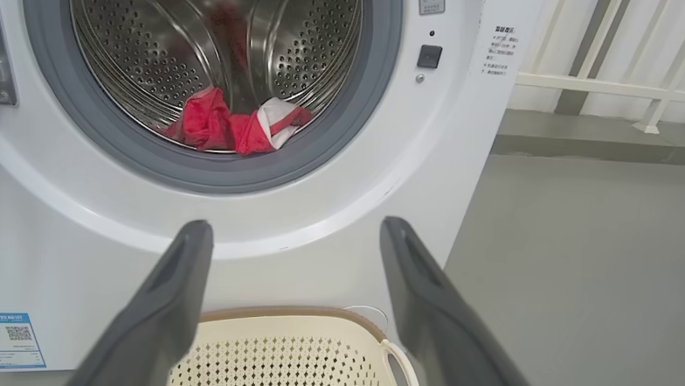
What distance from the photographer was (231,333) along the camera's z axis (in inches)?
21.27

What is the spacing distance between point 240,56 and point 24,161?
423mm

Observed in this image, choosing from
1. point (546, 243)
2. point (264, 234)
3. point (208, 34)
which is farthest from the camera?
point (546, 243)

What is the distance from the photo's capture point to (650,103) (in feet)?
5.957

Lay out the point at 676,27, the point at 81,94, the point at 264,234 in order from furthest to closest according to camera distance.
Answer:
the point at 676,27
the point at 264,234
the point at 81,94

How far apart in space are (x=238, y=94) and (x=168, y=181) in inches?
14.22

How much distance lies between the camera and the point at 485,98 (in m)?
0.463

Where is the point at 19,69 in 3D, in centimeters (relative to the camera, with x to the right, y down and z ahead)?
(-29.4, -11.3, 35.2)

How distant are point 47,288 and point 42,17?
0.305m

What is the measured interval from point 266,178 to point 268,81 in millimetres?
337

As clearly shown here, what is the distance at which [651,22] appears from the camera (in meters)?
1.545

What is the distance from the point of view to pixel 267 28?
71.1 cm

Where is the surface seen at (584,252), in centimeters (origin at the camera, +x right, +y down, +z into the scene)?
(58.7, 14.6, 108.6)

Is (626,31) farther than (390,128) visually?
Yes

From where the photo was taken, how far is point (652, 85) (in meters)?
1.695

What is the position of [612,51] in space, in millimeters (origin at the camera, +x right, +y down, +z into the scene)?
(994, -523, 1650)

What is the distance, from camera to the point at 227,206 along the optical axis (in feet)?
1.575

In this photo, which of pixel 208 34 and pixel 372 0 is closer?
pixel 372 0

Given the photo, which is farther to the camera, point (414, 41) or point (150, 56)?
point (150, 56)

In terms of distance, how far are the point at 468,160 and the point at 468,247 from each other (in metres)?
0.561

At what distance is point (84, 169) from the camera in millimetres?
415

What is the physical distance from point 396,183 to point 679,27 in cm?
167.2

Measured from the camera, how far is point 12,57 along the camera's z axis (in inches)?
13.62
